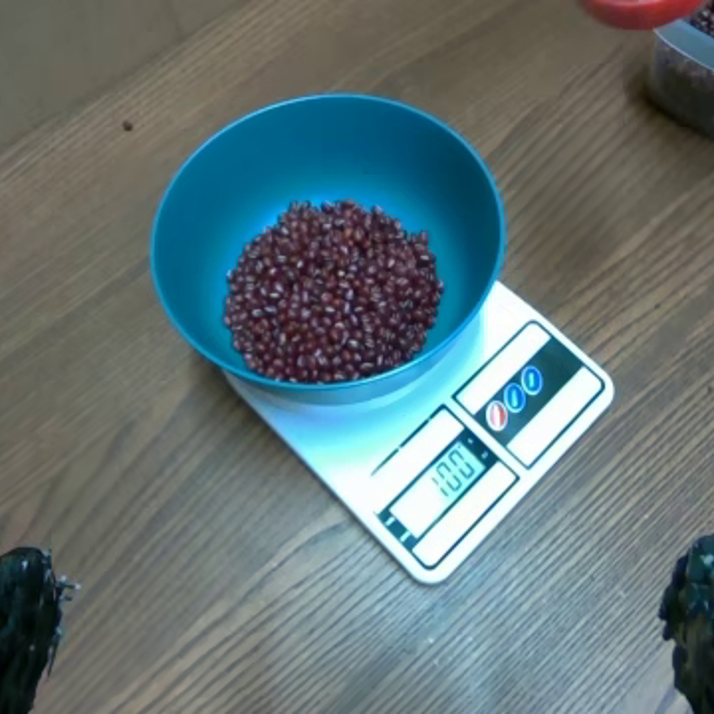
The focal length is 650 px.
The horizontal offset in the image from the tool tip to the white scale at (429, 455) is 3cm to the right.
For the fingertips to be even with the white scale at (429, 455), the arm must advance 21cm.
Distance from the claw tips to the blue bowl at (326, 147) is estimated at 31cm.
